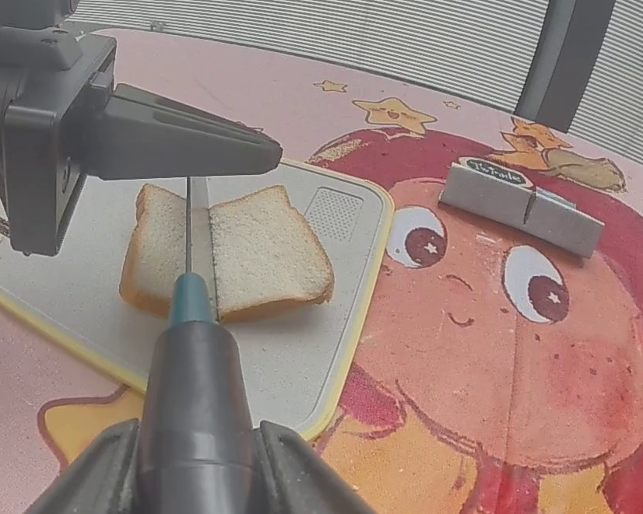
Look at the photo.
**Question:** checking depth order, the bread near column 264, row 253 or the surface at column 537, row 143 nearer the camera?
**Answer:** Going with the bread near column 264, row 253.

**Question:** in the picture how much farther away the surface at column 514, row 111 is than the surface at column 445, row 95
[millimeters]
**Answer:** It's 370 mm deeper.

**Question:** Find the distance between the surface at column 348, row 353 and the camera. [millimeters]
**Answer:** Roughly 186 mm.

**Question:** Which object, the surface at column 156, row 125 or the surface at column 128, row 35, has more distance to the camera?
**Answer:** The surface at column 128, row 35 is further away.

**Question:** Estimate the camera's range to the surface at column 406, row 128. [millimeters]
**Answer:** Estimated at 385 mm.

**Question:** If you measured straight from the surface at column 406, row 128 to the bread near column 264, row 253 with a ruler, what would you get? [millimeters]
**Answer:** About 245 mm.

**Question:** How far is the surface at column 514, row 111 located from the surface at column 128, row 35? [millimeters]
**Answer:** Around 788 mm.

